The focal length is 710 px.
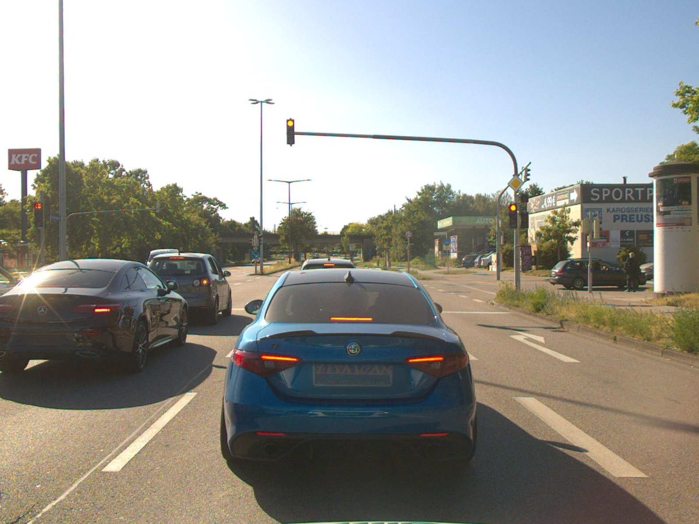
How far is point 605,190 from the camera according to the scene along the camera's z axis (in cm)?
5520

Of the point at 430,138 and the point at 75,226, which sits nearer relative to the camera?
the point at 430,138

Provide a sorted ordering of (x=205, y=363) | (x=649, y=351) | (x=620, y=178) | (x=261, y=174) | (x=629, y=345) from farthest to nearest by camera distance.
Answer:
(x=261, y=174)
(x=620, y=178)
(x=629, y=345)
(x=649, y=351)
(x=205, y=363)

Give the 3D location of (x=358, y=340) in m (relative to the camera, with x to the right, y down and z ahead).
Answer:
(0.06, 0.48, 4.54)

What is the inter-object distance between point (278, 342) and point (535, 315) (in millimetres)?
15870

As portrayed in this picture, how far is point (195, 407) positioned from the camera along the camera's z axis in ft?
23.7

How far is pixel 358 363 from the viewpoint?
181 inches

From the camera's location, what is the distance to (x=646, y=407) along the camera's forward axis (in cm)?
762

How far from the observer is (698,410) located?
7.45m

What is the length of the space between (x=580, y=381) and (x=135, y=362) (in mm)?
5759

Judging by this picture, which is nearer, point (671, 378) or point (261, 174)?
point (671, 378)

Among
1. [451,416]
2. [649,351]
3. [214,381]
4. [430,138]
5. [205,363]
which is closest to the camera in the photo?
[451,416]

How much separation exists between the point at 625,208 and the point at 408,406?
55.6 m

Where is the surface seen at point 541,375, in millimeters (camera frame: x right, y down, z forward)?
(2591, 1461, 9601)

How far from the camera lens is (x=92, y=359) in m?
8.52

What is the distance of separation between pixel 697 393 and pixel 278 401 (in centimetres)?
614

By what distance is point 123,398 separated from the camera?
7.73 metres

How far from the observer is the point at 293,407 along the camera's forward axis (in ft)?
14.9

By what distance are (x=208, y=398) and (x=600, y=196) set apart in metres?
52.4

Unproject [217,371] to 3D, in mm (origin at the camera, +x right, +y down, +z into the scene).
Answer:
(-1785, 1416, 9631)

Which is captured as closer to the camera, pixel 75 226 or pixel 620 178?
pixel 620 178

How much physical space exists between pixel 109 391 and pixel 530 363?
6.07 m

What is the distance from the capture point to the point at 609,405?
765 centimetres
